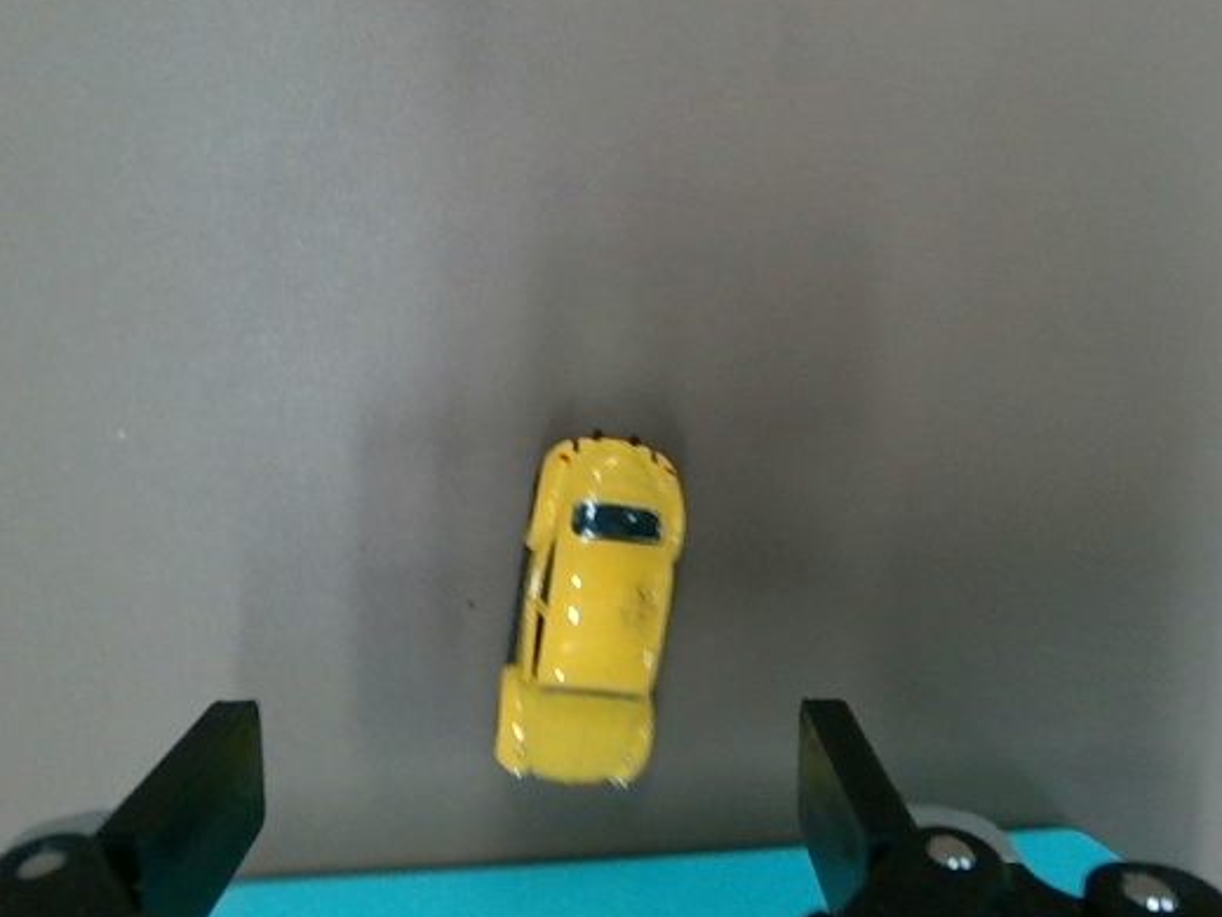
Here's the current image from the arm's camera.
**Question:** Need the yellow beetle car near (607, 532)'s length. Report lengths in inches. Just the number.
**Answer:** 4.0

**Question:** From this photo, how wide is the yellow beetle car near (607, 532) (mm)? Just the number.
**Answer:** 44

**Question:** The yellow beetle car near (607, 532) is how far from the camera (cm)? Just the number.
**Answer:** 25.8

